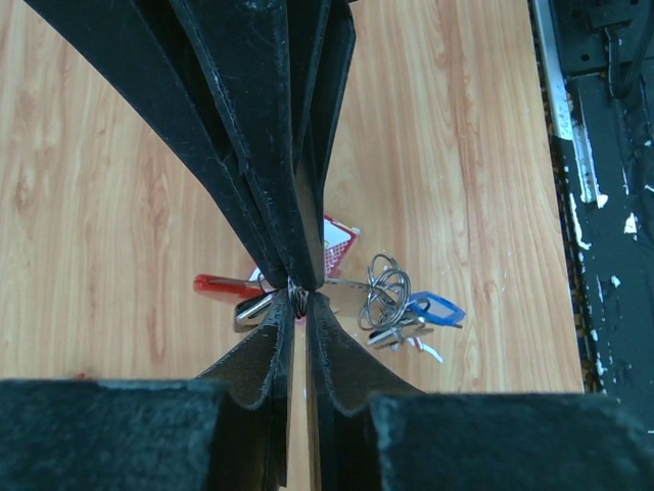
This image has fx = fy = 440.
(1) Estimate the camera's range to the point at 520,259.
Solution: about 13.9 in
(2) Estimate the camera's range to the point at 422,366.
Solution: about 14.0 in
(3) Estimate the camera's range to the point at 603,148.
Solution: about 14.0 in
(4) Estimate the camera's range to the point at 638,238.
Solution: about 13.3 in
(5) Estimate the camera's range to the point at 73,73.
Solution: about 20.1 in
